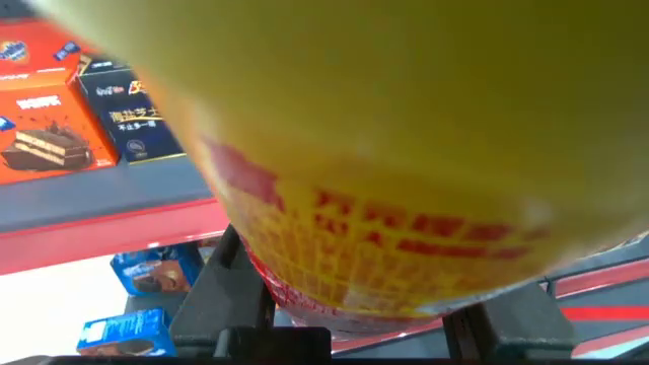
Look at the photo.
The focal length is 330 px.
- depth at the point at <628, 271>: 74.8 cm.
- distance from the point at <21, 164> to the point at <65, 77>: 11.0 cm.
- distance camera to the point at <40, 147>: 32.5 cm.
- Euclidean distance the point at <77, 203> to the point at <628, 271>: 103.0 cm.
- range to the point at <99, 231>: 31.3 cm.
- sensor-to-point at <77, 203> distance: 32.0 cm.
